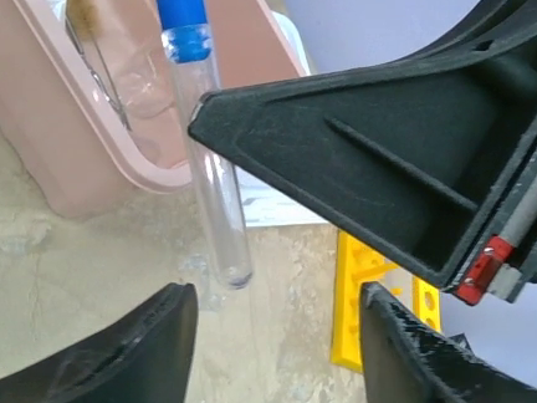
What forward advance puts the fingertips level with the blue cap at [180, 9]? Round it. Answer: 0.05 m.
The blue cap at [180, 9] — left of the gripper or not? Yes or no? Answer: Yes.
